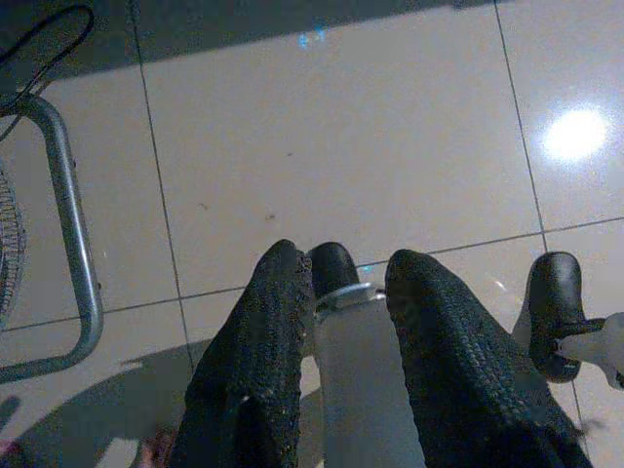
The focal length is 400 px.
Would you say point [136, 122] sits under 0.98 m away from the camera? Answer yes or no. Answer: Yes.
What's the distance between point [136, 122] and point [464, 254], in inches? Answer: 22.1 in.
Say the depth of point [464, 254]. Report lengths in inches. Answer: 24.3 in.
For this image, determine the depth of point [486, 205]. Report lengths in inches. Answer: 24.3 in.
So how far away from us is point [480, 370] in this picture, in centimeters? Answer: 6.1 cm.
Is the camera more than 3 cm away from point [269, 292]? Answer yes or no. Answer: Yes.
